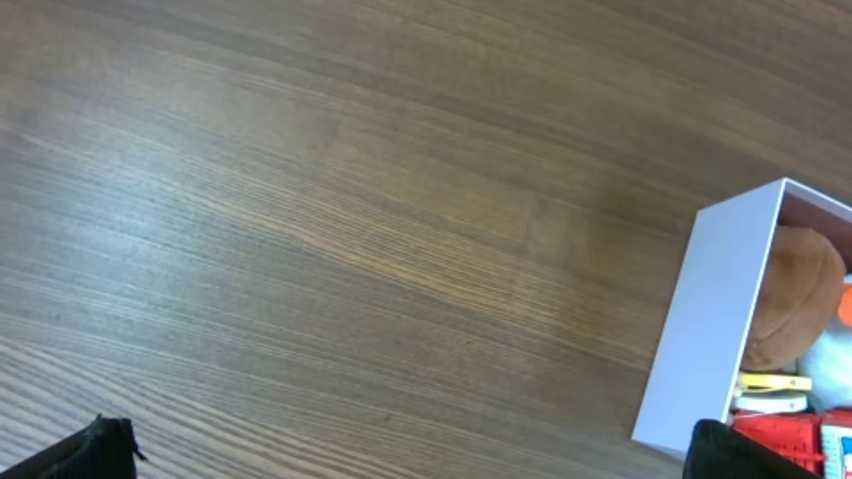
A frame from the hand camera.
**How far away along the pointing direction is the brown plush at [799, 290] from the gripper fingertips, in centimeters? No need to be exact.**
24

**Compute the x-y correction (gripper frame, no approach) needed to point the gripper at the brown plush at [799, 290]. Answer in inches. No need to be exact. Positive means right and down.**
[+10, +4]

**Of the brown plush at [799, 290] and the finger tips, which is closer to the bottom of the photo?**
the finger tips

